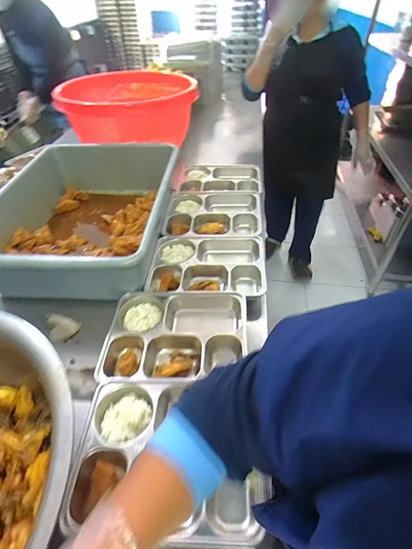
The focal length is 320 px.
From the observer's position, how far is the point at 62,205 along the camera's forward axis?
109.6 cm

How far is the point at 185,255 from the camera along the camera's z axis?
906 mm

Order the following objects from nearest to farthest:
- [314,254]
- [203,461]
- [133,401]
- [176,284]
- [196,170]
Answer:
[203,461], [133,401], [176,284], [196,170], [314,254]

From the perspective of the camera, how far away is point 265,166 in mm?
2211

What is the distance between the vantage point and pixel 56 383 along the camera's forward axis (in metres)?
0.465

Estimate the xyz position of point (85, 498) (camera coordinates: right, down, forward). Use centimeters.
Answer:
(-17.6, 32.8, 46.9)

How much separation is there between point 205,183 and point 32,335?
95.3 centimetres

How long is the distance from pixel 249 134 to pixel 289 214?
0.792 metres

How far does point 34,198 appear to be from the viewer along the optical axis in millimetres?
1089

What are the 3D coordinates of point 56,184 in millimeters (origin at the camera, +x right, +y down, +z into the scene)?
(-554, -337, 1192)

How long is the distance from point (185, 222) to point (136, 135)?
78.7 centimetres

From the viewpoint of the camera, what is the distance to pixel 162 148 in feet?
3.800

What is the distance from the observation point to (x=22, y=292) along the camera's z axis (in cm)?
81.1

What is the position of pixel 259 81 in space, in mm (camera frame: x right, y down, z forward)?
(307, -1107, 1841)

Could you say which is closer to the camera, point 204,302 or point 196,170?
point 204,302

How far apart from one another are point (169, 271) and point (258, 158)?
1.673 m

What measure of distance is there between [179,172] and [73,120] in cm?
45.7

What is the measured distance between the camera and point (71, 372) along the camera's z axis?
0.674m

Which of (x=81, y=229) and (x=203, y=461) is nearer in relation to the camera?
(x=203, y=461)

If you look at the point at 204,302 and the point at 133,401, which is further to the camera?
the point at 204,302

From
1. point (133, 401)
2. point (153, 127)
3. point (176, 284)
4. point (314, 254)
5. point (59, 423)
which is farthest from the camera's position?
point (314, 254)

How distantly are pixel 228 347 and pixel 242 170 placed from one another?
3.022ft

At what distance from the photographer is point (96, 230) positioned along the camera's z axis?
1542 millimetres
